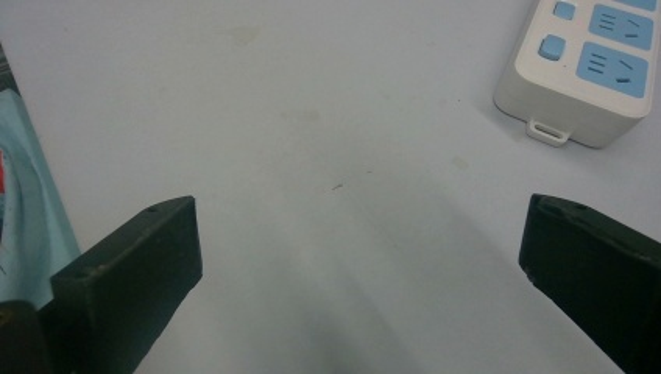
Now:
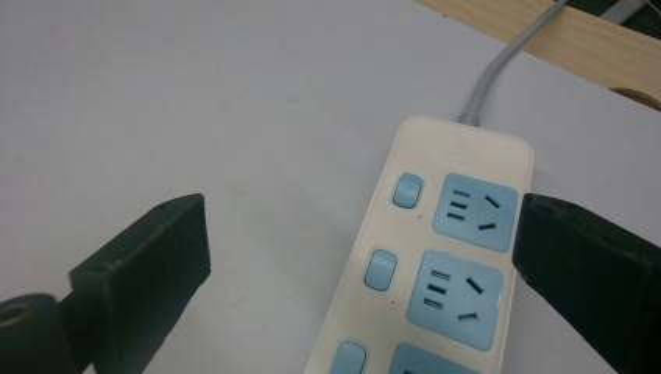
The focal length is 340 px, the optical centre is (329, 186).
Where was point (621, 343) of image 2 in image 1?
on the gripper
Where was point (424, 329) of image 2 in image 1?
[602, 38]
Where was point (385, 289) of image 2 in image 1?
[570, 18]
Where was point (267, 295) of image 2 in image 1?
[453, 43]
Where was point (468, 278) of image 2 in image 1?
[629, 19]
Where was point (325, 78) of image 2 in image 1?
out of view
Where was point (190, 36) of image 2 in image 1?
out of view
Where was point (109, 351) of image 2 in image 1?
on the gripper
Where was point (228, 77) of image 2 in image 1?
out of view
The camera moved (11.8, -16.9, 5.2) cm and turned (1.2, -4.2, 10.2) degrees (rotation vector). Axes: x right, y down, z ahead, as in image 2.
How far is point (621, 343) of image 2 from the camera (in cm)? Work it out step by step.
Match in image 1: it moves with the camera, so can't triangulate
Depth by eye ≈ 6.7 cm
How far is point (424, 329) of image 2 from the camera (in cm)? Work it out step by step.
Match in image 1: (602, 38)
Lens distortion: small
Corrected for the turn = (602, 38) rotated by (-1.2, 4.2, -10.2) degrees = (610, -13)
Disparity in y = -13 - 329 = -342 px
Pixels from centre = -13 - 186 = -199 px
Depth = (focal length · move down - pixels from centre · move ahead) / disparity = (340 · (-16.9) - (-199) · 5.2) / (-342) = (-5746 - (-1034.8)) / (-342) = -4711.2 / (-342) = 13.8 cm
